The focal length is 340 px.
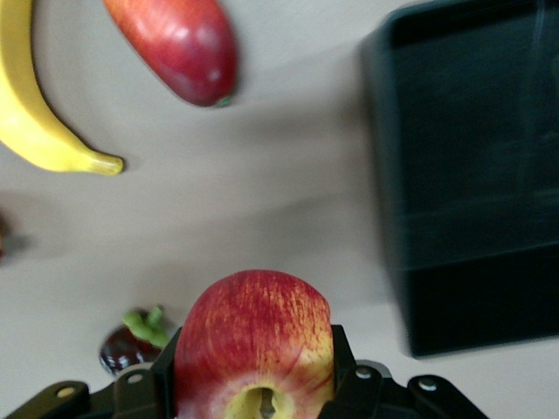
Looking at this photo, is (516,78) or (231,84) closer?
(231,84)

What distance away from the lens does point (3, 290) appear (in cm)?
34.9

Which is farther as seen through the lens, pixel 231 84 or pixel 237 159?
pixel 237 159

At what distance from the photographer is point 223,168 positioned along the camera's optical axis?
29.2cm

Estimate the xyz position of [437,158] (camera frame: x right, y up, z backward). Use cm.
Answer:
(13.3, 4.7, -28.9)

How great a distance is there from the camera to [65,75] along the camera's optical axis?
259 millimetres

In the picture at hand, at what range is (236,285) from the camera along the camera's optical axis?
0.495 ft

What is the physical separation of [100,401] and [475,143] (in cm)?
30.7

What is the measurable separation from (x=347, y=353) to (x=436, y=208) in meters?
0.222

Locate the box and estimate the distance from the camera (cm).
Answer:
[476, 166], 29.2 cm

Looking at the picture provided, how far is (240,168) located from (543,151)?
26.0cm

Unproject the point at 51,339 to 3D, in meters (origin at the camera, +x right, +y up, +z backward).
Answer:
(-0.262, -0.143, -0.380)

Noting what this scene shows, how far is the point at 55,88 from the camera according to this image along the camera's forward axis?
0.264 m

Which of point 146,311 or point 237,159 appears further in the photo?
point 146,311

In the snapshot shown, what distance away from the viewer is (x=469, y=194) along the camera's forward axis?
0.304 meters

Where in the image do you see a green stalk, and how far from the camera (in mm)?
(152, 330), 342 mm

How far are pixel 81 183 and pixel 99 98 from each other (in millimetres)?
79

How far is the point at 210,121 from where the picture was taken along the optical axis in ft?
0.903

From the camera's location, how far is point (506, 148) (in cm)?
28.5
